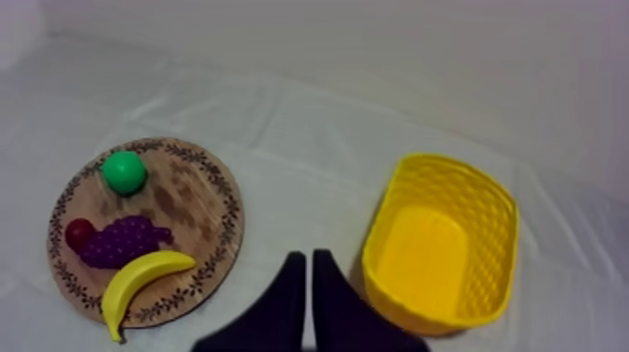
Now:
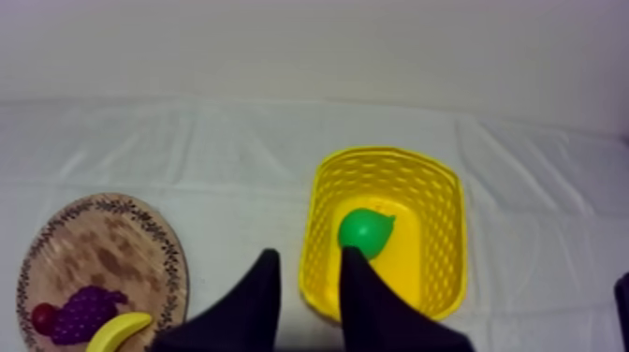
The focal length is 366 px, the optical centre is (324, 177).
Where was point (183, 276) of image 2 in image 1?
[239, 233]
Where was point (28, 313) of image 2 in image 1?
[62, 226]
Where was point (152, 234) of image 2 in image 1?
[216, 187]
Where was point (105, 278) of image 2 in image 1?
[155, 215]
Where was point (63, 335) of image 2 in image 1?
[95, 254]
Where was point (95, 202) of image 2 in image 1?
[165, 145]
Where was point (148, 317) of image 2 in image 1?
[191, 261]
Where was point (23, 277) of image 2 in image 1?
[68, 192]
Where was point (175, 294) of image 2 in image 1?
[225, 247]
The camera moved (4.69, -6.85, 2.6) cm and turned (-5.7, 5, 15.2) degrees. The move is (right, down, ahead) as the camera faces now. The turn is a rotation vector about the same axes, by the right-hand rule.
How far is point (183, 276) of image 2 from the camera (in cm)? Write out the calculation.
In image 1: (239, 233)
Lens distortion: too large to triangulate
Depth by eye: about 43.4 cm
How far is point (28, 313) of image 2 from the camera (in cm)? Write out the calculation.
In image 1: (62, 226)
Lens distortion: too large to triangulate
Depth by eye: about 38.2 cm
